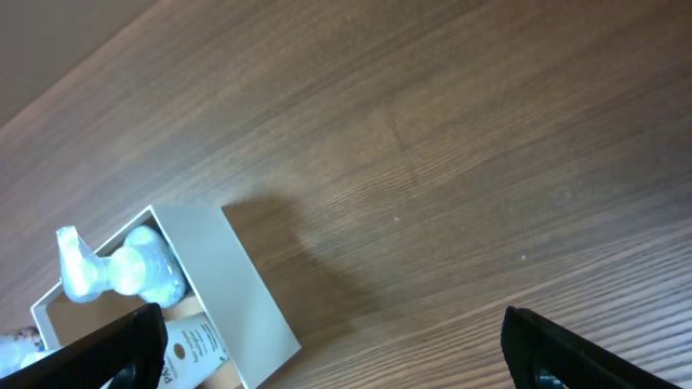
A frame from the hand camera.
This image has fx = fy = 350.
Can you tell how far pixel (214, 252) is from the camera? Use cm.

~34.9 cm

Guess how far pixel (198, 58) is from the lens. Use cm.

~43.6 cm

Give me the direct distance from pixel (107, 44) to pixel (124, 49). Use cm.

~3.3 cm

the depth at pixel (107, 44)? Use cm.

~48.3 cm

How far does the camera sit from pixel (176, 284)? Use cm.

~30.6 cm

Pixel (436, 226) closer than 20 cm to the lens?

No

